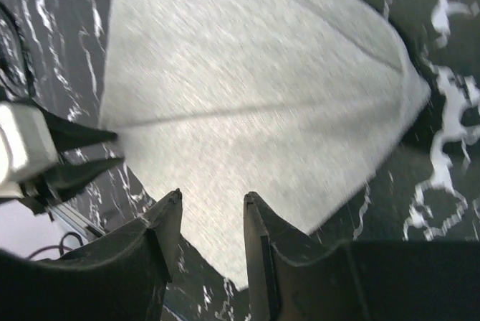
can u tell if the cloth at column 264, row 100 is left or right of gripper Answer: right
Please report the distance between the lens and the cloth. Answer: 21.6 cm
